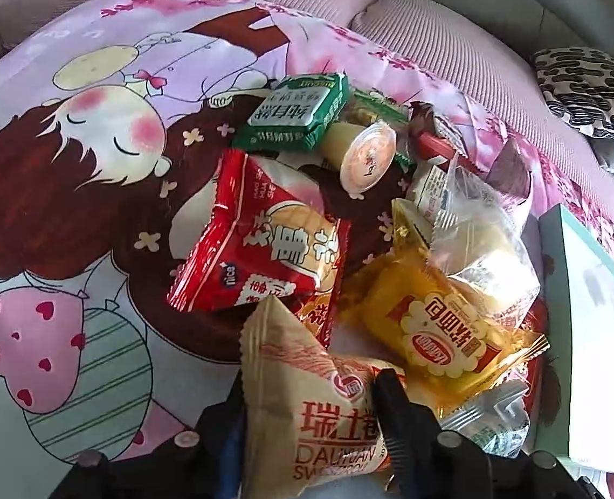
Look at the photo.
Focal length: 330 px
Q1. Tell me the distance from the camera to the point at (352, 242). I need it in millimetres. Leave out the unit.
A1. 185

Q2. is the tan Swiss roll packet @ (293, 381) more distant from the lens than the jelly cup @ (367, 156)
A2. No

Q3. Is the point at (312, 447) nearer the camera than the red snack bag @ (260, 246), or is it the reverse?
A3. point at (312, 447)

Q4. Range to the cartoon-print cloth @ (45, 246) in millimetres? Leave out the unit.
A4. 127

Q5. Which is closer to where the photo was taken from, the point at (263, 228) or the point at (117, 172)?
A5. point at (263, 228)

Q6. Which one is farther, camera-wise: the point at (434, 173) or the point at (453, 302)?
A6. point at (434, 173)

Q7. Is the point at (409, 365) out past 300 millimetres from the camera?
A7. No

